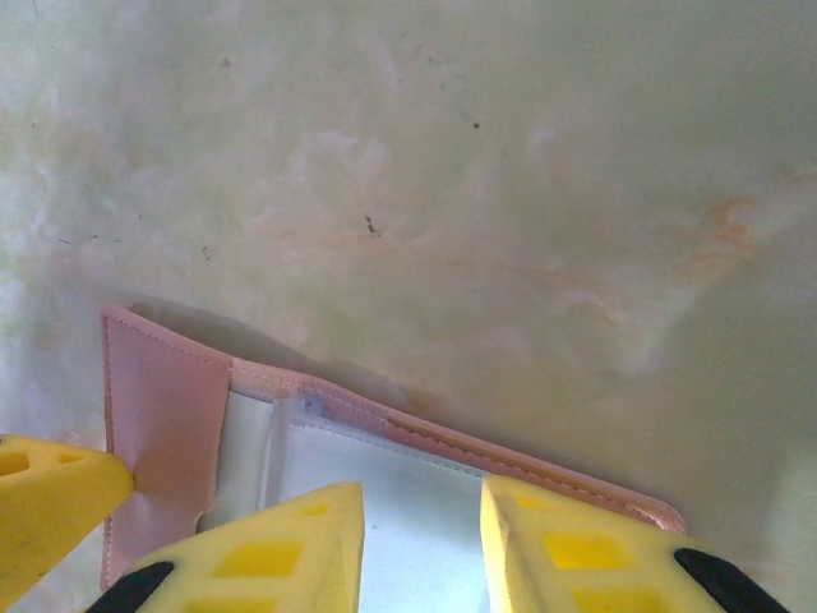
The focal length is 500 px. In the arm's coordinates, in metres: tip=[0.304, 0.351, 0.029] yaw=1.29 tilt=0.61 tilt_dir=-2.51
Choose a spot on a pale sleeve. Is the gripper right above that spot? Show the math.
Pale sleeve: at (421, 485)
Spot straight below the gripper: (452, 474)
Error right in the image ≈ -0.008 m
Error up in the image ≈ -0.004 m
Image right, in the arm's axes = (cos(yaw), sin(yaw)) = (cos(1.29), sin(1.29)) = (0.277, 0.961)
Image up, in the arm's axes = (-sin(yaw), cos(yaw)) = (-0.961, 0.277)
Move = error right × image right + error up × image up = -0.008 × (0.277, 0.961) + (-0.004) × (-0.961, 0.277) = (0.002, -0.009) m
New position = tip + move = (0.304, 0.351) + (0.002, -0.009) = (0.306, 0.342) m
Distance to move = √(0.002² + (-0.009)²) = 0.009 m
Lined up (within 0.02 m)? 0.009 < 0.02, so yes
